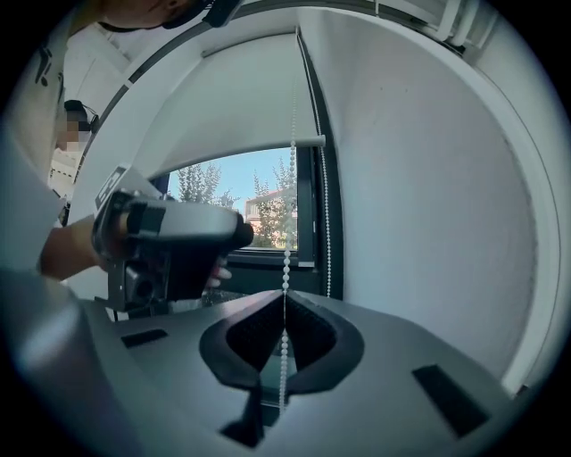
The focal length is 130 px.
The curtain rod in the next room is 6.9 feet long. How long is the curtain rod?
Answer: 6.9 feet
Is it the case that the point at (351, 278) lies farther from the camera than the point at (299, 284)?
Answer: no
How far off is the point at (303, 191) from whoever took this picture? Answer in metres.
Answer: 0.285m
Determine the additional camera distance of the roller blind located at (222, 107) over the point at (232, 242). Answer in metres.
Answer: 0.203m
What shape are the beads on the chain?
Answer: Round, like little balls.
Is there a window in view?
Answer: Yes, there is.
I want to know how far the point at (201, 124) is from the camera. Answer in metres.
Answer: 0.300m
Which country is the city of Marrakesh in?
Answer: Morocco
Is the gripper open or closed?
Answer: The gripper looks closed around the beaded chain.
